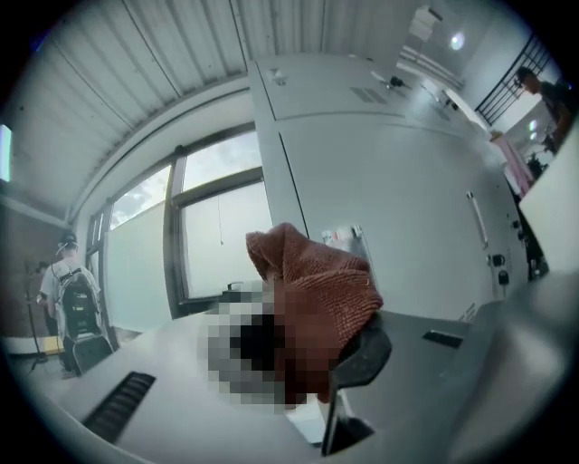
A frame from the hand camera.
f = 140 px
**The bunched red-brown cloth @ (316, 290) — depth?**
about 0.069 m

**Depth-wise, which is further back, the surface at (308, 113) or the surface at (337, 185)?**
the surface at (308, 113)

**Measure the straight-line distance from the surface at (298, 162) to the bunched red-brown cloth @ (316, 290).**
about 0.148 m

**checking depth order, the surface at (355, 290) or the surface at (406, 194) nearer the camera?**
the surface at (355, 290)

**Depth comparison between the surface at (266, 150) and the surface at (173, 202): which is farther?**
the surface at (173, 202)

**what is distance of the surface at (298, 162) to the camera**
about 0.159 m

